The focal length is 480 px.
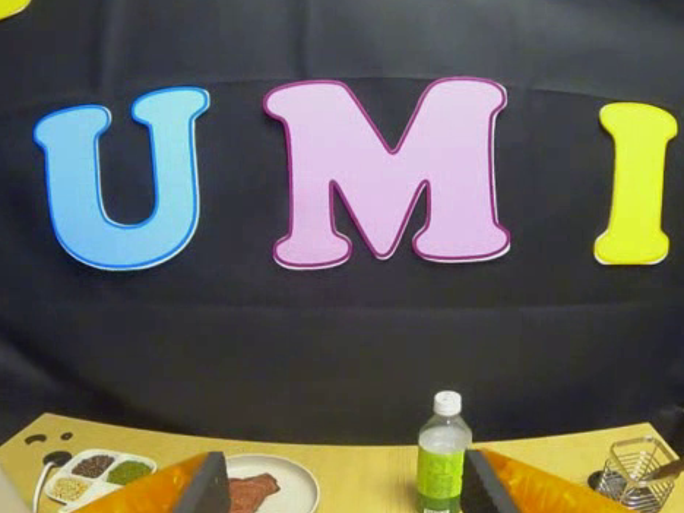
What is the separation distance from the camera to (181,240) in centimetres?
70.7

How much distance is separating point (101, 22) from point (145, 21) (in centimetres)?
8.9

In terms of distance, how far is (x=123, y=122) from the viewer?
67.3 cm

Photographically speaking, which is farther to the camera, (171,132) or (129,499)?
(171,132)

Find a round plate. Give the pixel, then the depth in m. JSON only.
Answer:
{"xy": [282, 506], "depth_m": 0.549}

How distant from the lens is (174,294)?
28.77 inches

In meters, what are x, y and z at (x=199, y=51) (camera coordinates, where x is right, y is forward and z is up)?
(-0.215, 0.642, 0.356)

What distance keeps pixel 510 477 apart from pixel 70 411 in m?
0.970

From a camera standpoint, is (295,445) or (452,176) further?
(295,445)

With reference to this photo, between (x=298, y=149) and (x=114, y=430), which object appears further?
(x=114, y=430)

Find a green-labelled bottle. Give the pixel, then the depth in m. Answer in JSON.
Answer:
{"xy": [443, 461], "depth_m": 0.463}

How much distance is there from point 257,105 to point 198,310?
0.371 m

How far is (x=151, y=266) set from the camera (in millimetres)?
722

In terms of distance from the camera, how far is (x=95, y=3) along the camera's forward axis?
2.070 feet

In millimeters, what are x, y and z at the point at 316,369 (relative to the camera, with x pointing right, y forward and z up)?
(-41, 738, -204)

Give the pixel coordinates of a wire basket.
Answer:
(636,472)

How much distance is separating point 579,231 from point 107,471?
82.7cm

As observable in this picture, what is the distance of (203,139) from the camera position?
67.1 centimetres

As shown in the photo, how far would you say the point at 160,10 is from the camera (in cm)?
63.0

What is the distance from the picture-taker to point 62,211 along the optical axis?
712 millimetres
